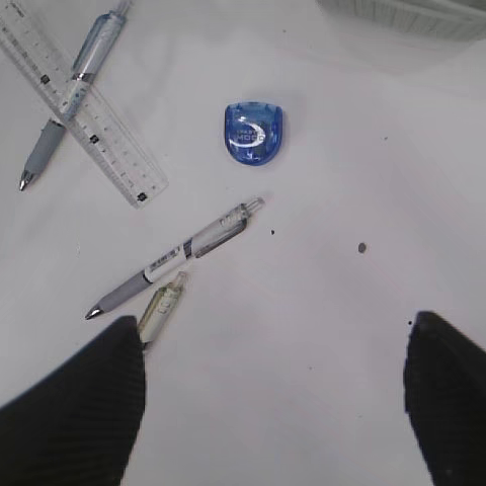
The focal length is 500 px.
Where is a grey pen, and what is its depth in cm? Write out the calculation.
Position in the image: (232, 223)
Opposite edges: (90, 318), (264, 202)
Apparent size = √((264 - 90)² + (318 - 202)²) = 209 px
Actual size ≈ 14.9 cm
Depth = focal length × actual size / apparent size = 500 × 14.9 / 209 = 35.6 cm
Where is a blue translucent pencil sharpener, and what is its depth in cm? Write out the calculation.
Position in the image: (252, 124)
Opposite edges: (254, 102), (254, 165)
Apparent size = 165 - 102 = 63 px
Actual size ≈ 4.0 cm
Depth = focal length × actual size / apparent size = 500 × 4.0 / 63 = 31.7 cm
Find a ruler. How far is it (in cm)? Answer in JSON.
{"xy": [16, 29], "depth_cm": 34.8}
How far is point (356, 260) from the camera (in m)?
0.330
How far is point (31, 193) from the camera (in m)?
0.358
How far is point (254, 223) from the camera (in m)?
0.337
